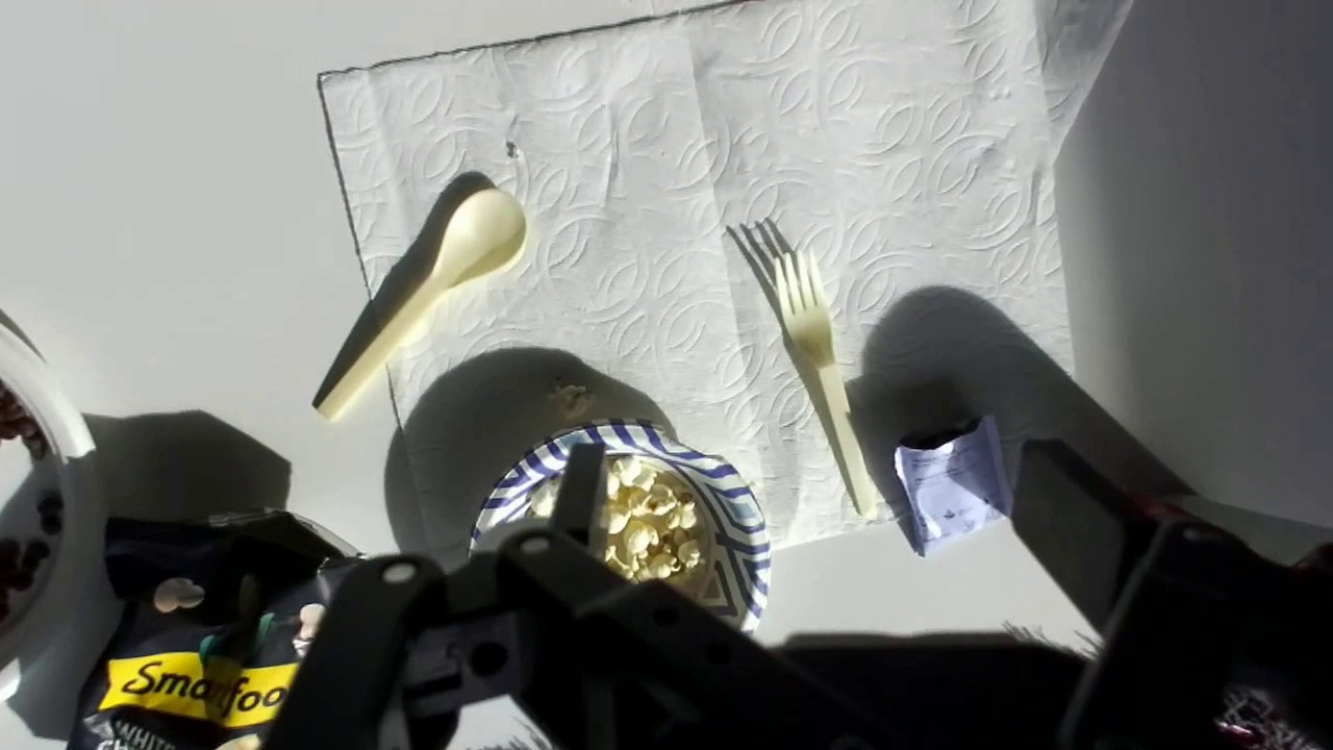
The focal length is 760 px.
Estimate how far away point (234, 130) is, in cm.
37.1
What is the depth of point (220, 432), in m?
0.386
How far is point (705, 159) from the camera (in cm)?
38.7
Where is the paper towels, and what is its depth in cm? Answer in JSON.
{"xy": [916, 167], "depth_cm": 39.7}
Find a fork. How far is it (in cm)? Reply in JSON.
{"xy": [828, 378], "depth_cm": 39.9}
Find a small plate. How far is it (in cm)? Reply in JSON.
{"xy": [735, 510], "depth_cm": 37.5}
